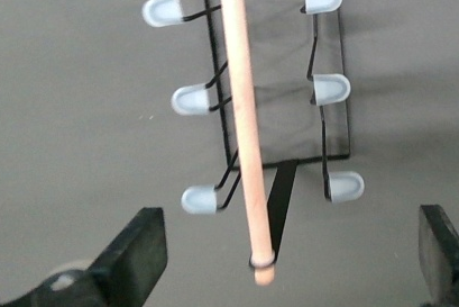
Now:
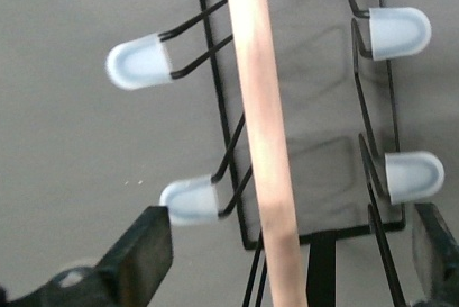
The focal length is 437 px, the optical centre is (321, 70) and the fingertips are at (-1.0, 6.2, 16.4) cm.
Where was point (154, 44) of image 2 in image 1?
out of view
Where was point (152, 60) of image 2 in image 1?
[171, 8]
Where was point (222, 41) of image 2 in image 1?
[215, 6]
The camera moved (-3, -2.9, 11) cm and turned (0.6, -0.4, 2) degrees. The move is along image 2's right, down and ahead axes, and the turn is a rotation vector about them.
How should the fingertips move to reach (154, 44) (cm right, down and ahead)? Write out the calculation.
Same point in image 1: out of view, so can't triangulate
Depth ≈ 17.0 cm
Right of the camera = (x - centre x) · depth / focal length = (154 - 321) · 17.0 / 437 = -6.5 cm
Down from the camera = (y - centre y) · depth / focal length = (44 - 70) · 17.0 / 437 = -1.0 cm
From the fingertips = (right, down, depth) - fingertips = (-6.5, -1.0, 17.0) - (-1.0, 6.2, 16.4) = (-5.5, -7.2, 0.6) cm
Is that point where the fingertips would close? no
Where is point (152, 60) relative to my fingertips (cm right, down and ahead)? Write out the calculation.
Same point in image 1: (171, 8)
Lens distortion: small
With the camera's turn undone = (171, 8) rotated by (-0.6, 0.4, -2) degrees = (173, 18)
Disparity in y = 18 - 60 = -42 px
Pixels from centre = 18 - 70 = -52 px
Depth = (focal length · move down - pixels from centre · move ahead) / disparity = (437 · (-2.9) - (-52) · 11) / (-42) = (-1267.3 - (-572)) / (-42) = -695.3 / (-42) = 16.6 cm
Right of the camera = (x - centre x) · depth / focal length = (152 - 321) · 16.6 / 437 = -6.4 cm
Down from the camera = (y - centre y) · depth / focal length = (60 - 70) · 16.6 / 437 = -0.4 cm
From the fingertips = (right, down, depth) - fingertips = (-6.4, -0.4, 16.6) - (-1.0, 6.2, 16.4) = (-5.4, -6.6, 0.2) cm
Is that point where the fingertips would close? no
